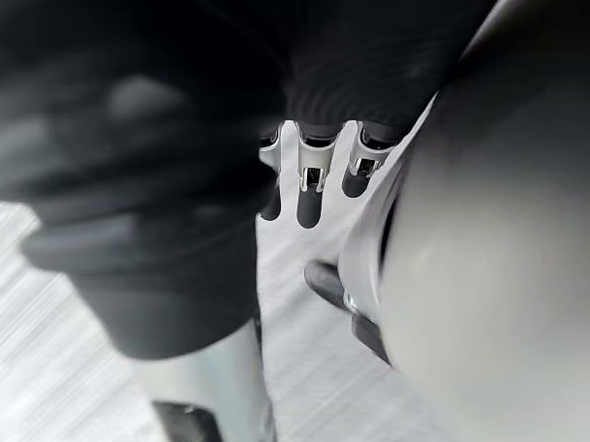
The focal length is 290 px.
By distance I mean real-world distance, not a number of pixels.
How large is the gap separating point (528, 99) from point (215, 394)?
10.2 cm

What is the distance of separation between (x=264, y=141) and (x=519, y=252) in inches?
5.00

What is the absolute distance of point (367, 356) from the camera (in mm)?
491

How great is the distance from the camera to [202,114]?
0.142 feet

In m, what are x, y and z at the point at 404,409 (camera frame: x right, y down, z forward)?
(0.175, 0.301, 0.456)

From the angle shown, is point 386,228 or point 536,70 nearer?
point 536,70

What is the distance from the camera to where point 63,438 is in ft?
2.082

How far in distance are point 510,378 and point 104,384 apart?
0.809 metres

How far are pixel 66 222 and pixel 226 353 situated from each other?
4.2 centimetres

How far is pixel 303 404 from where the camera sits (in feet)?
1.650

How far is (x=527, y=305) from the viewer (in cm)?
7.5

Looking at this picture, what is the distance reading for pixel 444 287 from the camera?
9.5 cm

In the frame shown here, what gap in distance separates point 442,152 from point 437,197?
1.4cm

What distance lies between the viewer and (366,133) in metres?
0.122

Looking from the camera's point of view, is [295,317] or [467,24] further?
[295,317]

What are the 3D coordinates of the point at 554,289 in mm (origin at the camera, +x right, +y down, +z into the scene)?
(63, 17, 71)

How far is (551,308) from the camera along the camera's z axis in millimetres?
71

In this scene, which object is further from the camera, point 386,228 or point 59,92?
point 386,228

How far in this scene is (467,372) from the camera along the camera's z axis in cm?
9.4

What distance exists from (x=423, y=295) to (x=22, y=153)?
0.362ft

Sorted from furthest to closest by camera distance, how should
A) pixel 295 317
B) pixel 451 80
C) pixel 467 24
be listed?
pixel 295 317 → pixel 451 80 → pixel 467 24

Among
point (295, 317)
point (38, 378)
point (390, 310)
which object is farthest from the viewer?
point (38, 378)

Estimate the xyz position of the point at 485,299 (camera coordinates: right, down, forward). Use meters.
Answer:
(0.055, 0.022, 0.084)
